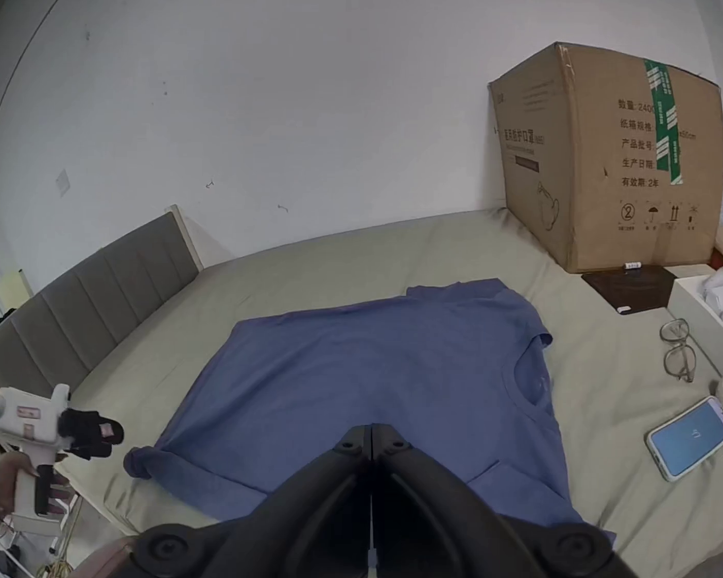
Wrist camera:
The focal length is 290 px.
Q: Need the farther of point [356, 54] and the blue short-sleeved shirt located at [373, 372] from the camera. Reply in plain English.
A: Checking point [356, 54] against the blue short-sleeved shirt located at [373, 372], the farther from the camera turns out to be point [356, 54].
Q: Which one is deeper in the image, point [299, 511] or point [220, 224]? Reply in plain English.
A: Between point [299, 511] and point [220, 224], the one that lies farther from the camera is point [220, 224].
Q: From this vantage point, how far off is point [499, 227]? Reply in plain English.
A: From the lens, point [499, 227] is about 34.3 in away.
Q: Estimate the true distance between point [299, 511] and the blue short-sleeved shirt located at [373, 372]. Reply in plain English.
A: Going straight from point [299, 511] to the blue short-sleeved shirt located at [373, 372] covers 15.1 in.
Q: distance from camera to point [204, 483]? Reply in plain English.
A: Judging by eye, point [204, 483] is 12.3 in from the camera.
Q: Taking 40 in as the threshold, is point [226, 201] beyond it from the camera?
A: yep
